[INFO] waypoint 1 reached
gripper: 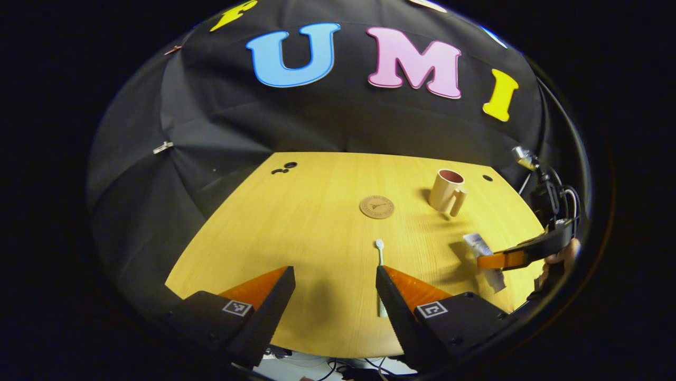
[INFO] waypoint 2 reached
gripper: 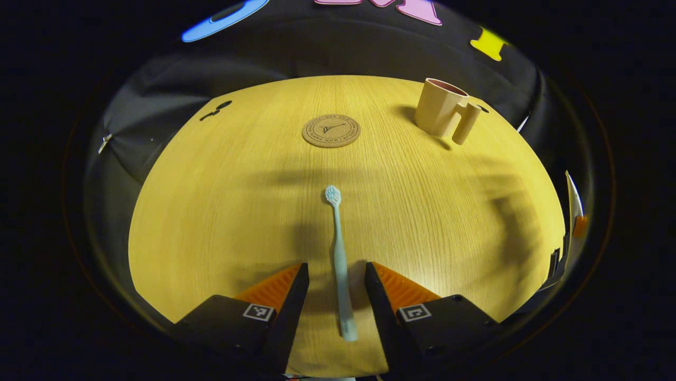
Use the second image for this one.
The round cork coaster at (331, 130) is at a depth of 9.5 inches.
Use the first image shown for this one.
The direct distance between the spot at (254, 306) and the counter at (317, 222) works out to 11.9 inches.
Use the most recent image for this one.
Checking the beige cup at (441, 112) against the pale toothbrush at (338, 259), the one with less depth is the pale toothbrush.
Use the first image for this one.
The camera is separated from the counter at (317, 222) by 14.9 inches.
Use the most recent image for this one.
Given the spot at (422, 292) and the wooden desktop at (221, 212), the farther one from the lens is the wooden desktop at (221, 212).
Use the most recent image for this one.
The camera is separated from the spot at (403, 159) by 8.3 inches.
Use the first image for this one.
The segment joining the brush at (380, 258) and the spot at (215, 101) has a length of 32.3 inches.
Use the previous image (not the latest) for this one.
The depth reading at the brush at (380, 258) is 11.4 inches.
